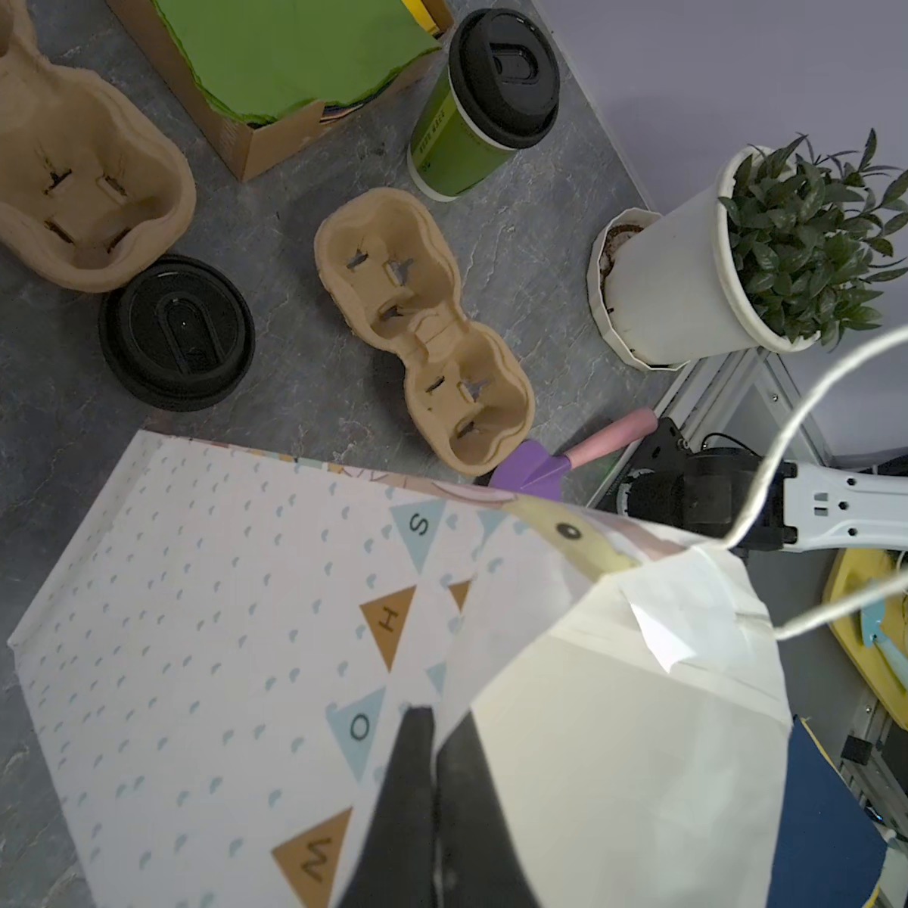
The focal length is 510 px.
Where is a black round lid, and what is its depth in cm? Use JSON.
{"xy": [178, 332], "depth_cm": 31.1}
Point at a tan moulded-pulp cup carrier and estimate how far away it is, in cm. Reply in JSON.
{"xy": [384, 256], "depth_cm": 42.3}
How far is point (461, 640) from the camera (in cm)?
9.8
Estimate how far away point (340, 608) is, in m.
0.125
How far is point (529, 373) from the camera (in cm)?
48.5
